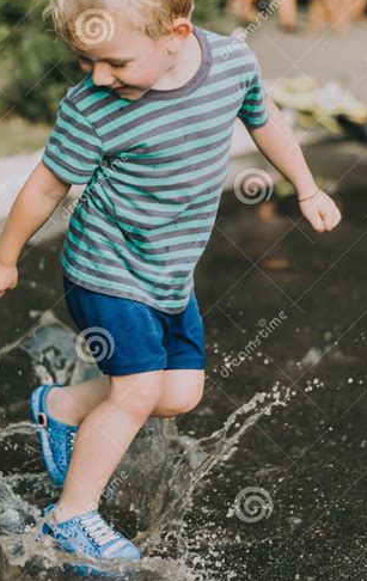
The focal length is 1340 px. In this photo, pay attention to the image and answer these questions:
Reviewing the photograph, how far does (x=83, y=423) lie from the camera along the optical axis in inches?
149

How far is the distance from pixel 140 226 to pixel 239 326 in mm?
2322

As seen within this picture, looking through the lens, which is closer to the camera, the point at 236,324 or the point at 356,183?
the point at 236,324

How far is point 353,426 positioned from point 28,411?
1.17 meters

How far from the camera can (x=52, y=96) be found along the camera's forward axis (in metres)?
9.57

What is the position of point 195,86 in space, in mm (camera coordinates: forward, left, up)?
(3509, -31, 533)

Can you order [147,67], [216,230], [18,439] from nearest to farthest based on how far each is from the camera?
[147,67] → [18,439] → [216,230]

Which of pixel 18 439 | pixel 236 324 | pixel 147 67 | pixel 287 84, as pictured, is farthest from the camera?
pixel 287 84

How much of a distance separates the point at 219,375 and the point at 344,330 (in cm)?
79

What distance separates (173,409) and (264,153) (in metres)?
0.80

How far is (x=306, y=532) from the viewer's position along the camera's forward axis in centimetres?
398

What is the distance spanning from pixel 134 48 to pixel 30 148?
18.2 ft

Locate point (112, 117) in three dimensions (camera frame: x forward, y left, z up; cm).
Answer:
(343, 18, 44)

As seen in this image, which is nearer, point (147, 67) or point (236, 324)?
point (147, 67)

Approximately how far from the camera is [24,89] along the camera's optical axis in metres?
9.76

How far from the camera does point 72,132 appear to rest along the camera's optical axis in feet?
11.3

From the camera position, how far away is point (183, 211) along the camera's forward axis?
359 cm

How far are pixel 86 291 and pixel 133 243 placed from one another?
0.18 meters

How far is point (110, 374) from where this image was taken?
3702 millimetres

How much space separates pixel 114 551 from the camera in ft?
12.0

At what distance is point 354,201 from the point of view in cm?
829

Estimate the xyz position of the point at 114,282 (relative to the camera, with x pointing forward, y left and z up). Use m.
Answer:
(3.58, 0.18, 0.02)

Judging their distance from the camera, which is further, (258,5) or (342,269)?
(258,5)
